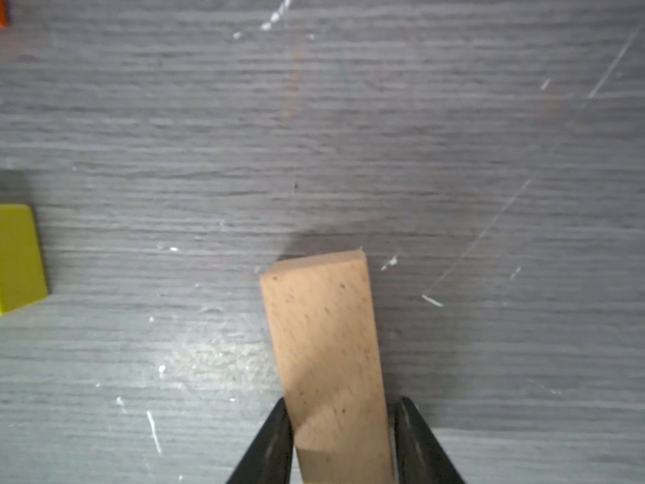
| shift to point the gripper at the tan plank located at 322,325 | Left 1 cm, then up 4 cm. |
